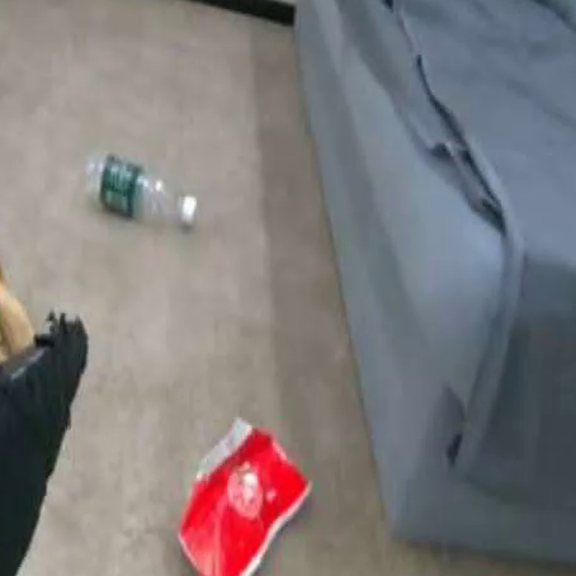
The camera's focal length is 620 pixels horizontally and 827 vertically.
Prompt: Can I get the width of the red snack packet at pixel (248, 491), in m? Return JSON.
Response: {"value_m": 0.093}

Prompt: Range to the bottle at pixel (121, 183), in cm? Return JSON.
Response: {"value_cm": 94.3}

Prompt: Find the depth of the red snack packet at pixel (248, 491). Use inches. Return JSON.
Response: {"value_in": 24.6}

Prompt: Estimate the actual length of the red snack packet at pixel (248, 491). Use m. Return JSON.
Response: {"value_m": 0.140}

